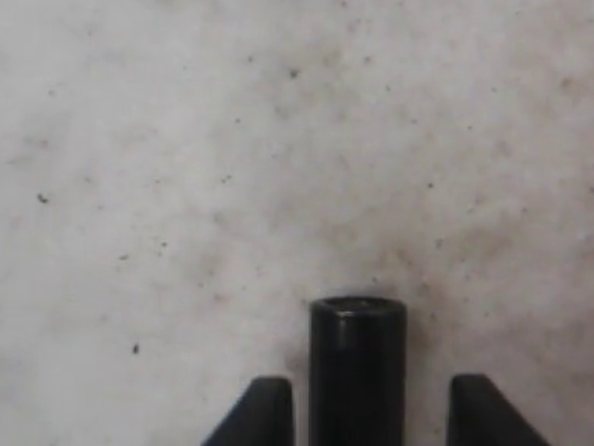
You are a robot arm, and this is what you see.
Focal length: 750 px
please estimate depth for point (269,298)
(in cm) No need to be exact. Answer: 15 cm
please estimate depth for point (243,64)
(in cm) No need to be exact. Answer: 15 cm
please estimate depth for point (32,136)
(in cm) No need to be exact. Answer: 15 cm
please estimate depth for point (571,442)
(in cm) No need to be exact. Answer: 14 cm
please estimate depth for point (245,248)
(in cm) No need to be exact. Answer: 15 cm
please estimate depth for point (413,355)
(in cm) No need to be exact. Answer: 14 cm
